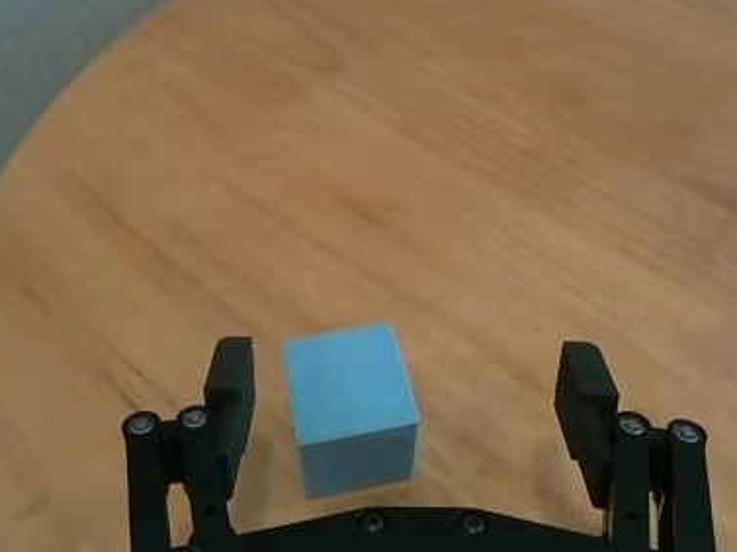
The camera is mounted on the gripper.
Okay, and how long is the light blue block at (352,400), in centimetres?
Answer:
4.2 centimetres
